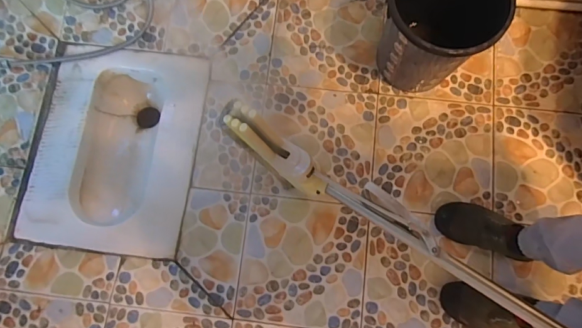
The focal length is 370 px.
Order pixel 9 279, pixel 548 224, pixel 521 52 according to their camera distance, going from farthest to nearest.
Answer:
1. pixel 521 52
2. pixel 9 279
3. pixel 548 224

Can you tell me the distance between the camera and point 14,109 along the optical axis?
0.99 meters

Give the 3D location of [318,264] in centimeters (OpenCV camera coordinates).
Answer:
(6.6, 24.1, 88.3)

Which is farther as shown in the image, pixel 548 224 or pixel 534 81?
pixel 534 81

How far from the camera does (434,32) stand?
3.365 feet

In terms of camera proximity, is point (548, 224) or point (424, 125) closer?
point (548, 224)

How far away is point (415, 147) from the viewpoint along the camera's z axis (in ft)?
3.08

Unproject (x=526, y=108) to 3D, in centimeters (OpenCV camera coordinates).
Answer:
(61.0, -14.4, 95.1)

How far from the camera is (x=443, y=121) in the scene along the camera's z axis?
37.35 inches

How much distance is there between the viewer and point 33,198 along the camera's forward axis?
0.95 metres

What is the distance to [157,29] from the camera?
104.4 cm

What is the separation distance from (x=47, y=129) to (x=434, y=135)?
1027 mm

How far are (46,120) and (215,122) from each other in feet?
1.52

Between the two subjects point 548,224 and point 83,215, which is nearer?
point 548,224

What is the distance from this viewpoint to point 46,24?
104.8 cm

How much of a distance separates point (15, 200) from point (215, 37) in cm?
67.7

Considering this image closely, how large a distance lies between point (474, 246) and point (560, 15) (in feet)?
2.23

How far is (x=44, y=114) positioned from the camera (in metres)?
1.00

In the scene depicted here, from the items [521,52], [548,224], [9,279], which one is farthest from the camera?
[521,52]

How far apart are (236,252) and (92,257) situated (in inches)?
13.92

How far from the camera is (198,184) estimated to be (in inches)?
37.40

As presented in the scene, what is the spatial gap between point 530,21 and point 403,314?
85.1cm

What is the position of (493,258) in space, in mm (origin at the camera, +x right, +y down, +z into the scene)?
(485, 226, 877)
